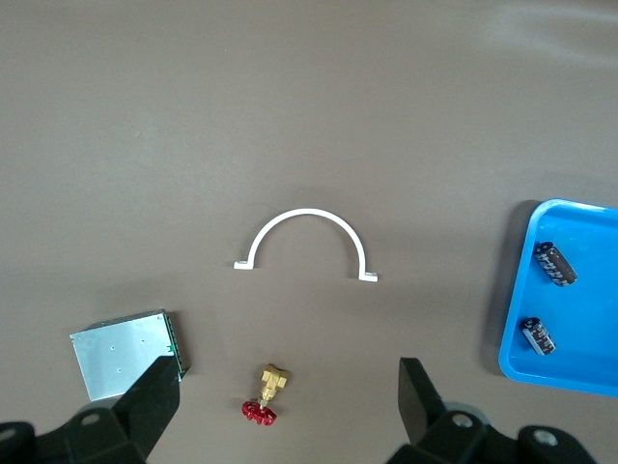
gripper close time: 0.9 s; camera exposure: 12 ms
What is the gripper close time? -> The gripper close time is 0.9 s.
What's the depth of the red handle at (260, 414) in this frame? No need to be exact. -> approx. 519 mm
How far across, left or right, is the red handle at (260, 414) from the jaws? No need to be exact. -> 63 mm left
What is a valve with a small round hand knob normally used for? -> It is normally used to control or shut off the flow of a liquid or gas.
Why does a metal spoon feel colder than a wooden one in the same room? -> Metal conducts heat away from your hand faster than wood does.
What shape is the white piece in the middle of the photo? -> A half-circle arch with flat feet
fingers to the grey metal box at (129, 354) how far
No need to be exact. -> approx. 426 mm
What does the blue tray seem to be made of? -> The blue tray seems to be made of plastic.
